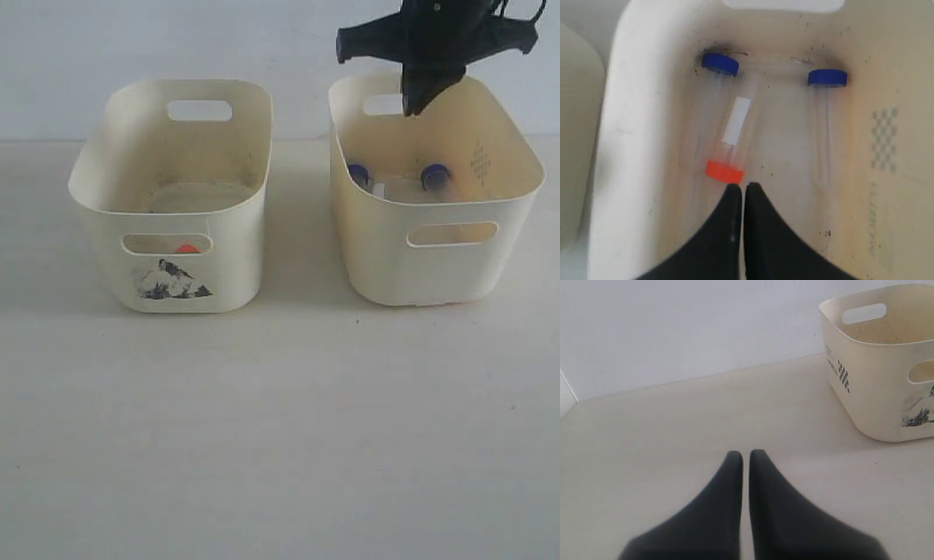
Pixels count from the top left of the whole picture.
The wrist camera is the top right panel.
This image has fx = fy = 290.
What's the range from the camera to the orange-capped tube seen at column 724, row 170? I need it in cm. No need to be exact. 26 centimeters.
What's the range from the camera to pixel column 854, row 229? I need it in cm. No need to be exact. 26 centimeters.
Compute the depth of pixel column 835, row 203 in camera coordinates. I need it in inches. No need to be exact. 11 inches.
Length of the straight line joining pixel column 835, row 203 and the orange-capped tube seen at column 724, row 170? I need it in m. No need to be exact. 0.11 meters.
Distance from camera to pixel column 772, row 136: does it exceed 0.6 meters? No.
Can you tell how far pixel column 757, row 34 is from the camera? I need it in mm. 243 millimeters.
